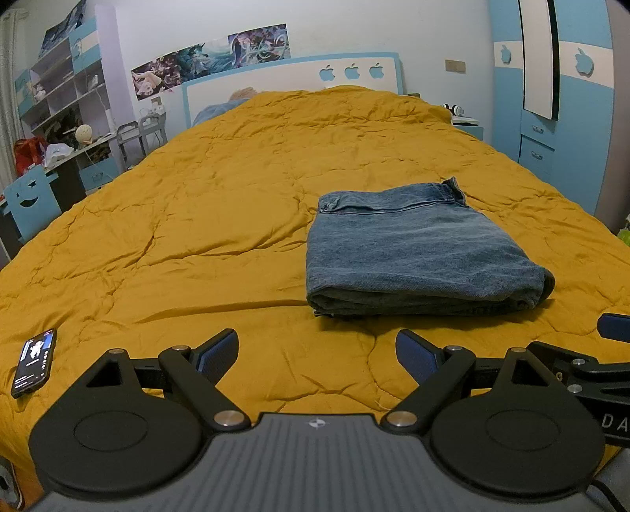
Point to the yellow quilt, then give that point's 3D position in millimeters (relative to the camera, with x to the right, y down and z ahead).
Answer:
(221, 205), at (-242, -142, 687)

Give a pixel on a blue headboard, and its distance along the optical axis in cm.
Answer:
[299,79], 184.6 cm

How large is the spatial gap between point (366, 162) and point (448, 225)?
540 millimetres

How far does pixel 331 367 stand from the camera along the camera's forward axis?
0.221 m

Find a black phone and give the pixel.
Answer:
(34, 362)

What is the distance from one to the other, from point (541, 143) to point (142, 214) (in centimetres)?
223.4

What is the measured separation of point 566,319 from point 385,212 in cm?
28.7

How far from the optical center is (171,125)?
2.061 meters

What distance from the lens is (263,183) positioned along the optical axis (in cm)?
79.3

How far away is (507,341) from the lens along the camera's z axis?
0.229 m

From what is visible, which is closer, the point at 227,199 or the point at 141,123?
the point at 227,199

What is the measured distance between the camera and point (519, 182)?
0.595m

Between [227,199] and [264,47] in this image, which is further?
[264,47]

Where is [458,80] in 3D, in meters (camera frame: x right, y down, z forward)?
(1.123, -1.482, 1.857)

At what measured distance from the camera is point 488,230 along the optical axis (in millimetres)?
332

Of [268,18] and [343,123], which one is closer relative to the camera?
[343,123]

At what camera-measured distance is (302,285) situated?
14.47 inches

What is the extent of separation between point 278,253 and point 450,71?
7.590 feet

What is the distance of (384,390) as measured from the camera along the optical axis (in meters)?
0.206

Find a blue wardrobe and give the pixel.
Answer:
(559, 99)

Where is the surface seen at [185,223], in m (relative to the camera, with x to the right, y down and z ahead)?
(-0.311, -0.092, 0.629)
